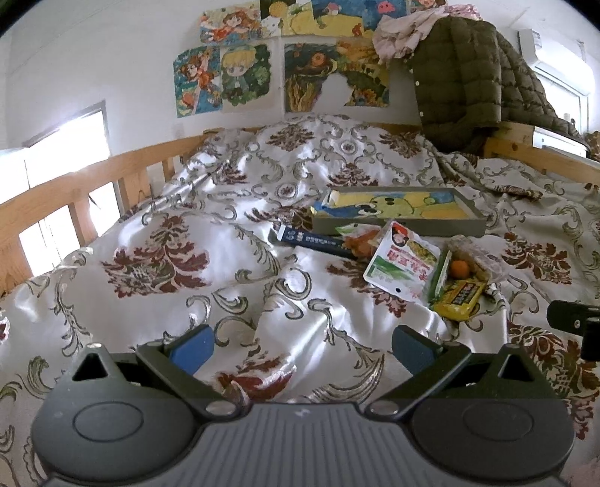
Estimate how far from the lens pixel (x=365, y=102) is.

47.2 in.

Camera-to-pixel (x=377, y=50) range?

39.7 in.

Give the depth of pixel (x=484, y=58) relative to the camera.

24.9 in.

